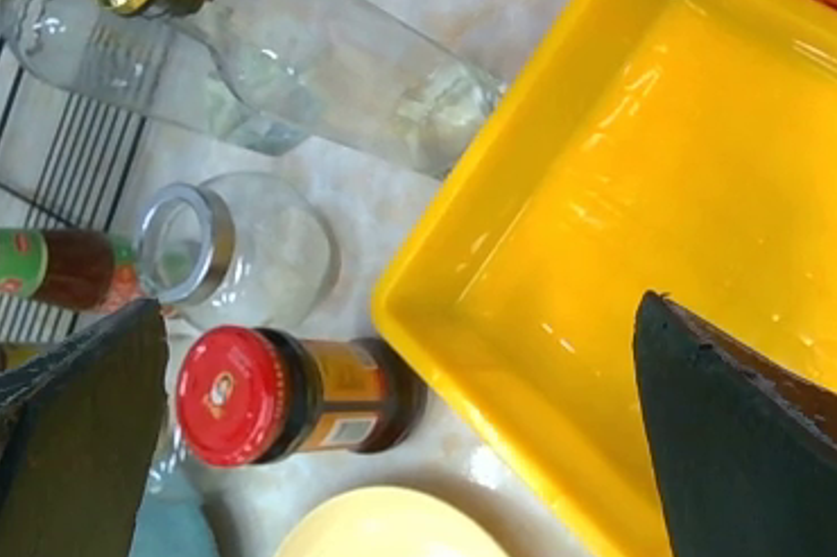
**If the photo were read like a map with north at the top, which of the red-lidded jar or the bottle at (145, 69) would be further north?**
the bottle

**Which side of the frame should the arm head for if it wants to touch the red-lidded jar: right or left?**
left

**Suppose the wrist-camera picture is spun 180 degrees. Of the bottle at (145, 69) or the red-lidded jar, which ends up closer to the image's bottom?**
the bottle

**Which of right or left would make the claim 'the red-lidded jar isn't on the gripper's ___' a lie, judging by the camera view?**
left

